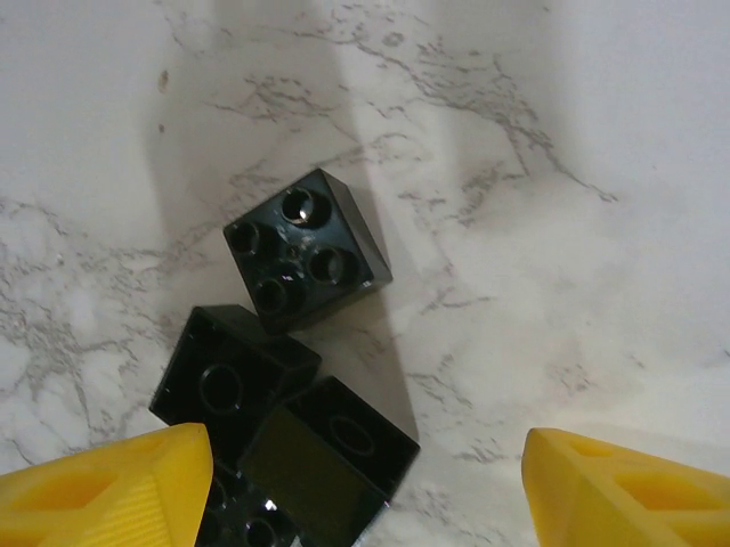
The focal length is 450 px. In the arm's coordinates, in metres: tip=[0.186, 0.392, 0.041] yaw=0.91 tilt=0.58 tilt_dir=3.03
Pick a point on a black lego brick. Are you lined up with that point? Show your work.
Black lego brick: pixel (325, 456)
Where the gripper would land: (373, 445)
Offset right in the picture: about -0.008 m
Offset up in the picture: about -0.001 m
Picture right, in the arm's axes = (cos(yaw), sin(yaw)) = (cos(0.91), sin(0.91)) = (0.614, 0.790)
Picture up, in the arm's axes = (-sin(yaw), cos(yaw)) = (-0.790, 0.614)
Move = offset right * picture right + offset up * picture up = -0.008 * (0.614, 0.790) + (-0.001) * (-0.790, 0.614) = (-0.004, -0.007) m
Target = tip + move = (0.186, 0.392) + (-0.004, -0.007) = (0.182, 0.385) m
Length of the move = sqrt((-0.004)^2 + (-0.007)^2) = 0.008 m
Lined up (within 0.02 m)? 0.008 < 0.02, so yes
